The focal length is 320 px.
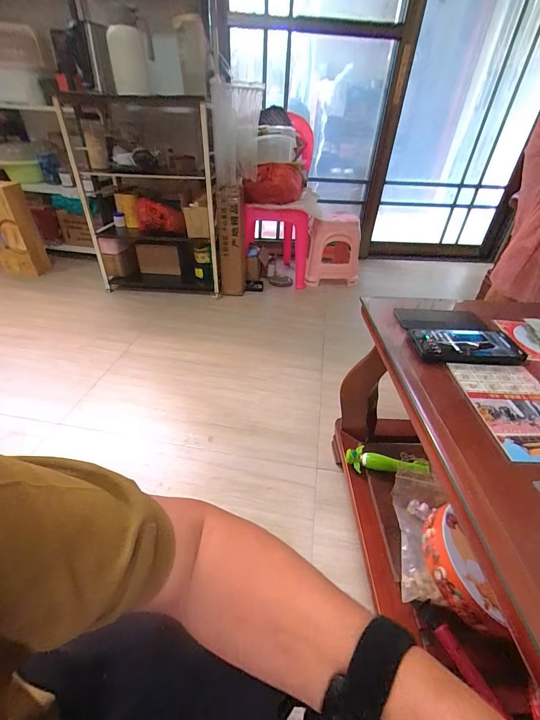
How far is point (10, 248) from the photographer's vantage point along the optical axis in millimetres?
1848

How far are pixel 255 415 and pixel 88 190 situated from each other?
5.261ft

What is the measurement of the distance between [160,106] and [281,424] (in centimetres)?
155.9

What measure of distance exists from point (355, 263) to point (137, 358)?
142.9 cm

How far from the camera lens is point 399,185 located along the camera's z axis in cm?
240.2

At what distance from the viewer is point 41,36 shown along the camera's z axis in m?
1.88

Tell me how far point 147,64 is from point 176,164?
456 millimetres

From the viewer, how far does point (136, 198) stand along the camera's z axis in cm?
159.8

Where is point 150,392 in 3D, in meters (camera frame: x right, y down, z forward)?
(-0.420, 0.115, 1.130)

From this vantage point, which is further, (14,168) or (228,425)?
(14,168)

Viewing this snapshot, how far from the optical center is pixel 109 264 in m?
1.80

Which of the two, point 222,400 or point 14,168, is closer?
point 222,400

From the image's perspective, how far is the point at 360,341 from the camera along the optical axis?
1426 millimetres

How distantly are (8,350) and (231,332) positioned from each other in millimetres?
898

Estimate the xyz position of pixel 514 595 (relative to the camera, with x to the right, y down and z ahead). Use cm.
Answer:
(22.1, 21.3, 29.1)

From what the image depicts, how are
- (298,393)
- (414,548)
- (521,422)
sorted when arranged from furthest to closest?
1. (298,393)
2. (414,548)
3. (521,422)

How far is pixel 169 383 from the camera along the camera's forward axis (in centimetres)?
117.6

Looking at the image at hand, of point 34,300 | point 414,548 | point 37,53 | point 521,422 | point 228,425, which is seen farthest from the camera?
point 37,53

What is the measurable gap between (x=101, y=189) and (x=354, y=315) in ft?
4.87

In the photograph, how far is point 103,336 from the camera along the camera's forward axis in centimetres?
141.2

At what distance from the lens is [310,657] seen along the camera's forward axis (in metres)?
0.18

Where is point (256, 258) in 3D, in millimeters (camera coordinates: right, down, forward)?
(-78, -583, 1850)

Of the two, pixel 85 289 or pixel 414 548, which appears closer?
pixel 414 548
